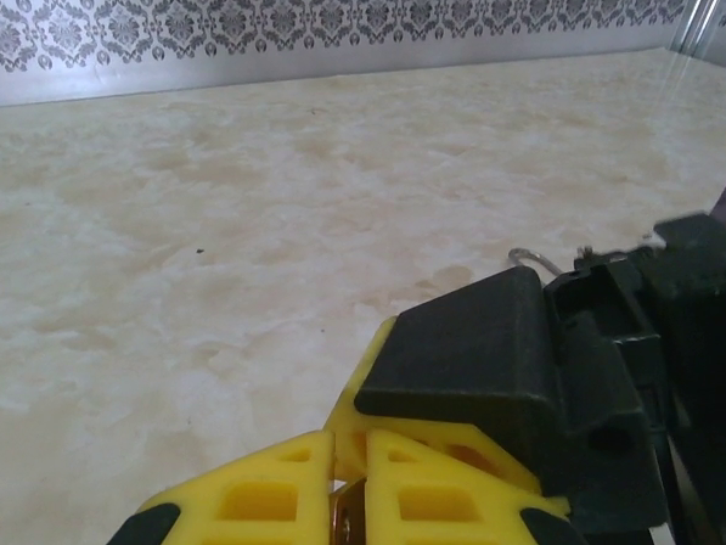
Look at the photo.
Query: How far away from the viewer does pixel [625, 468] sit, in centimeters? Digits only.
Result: 6.6
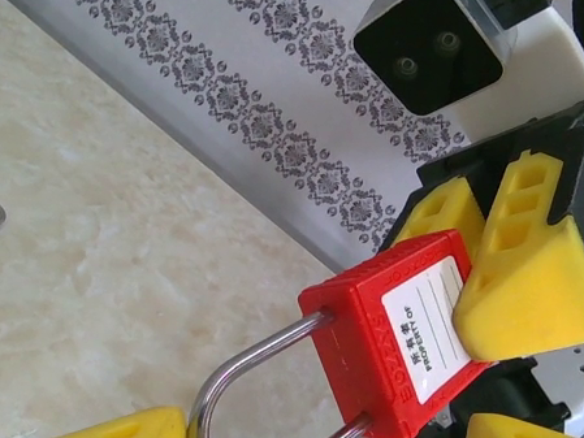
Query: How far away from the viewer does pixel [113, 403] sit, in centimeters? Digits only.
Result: 33.1
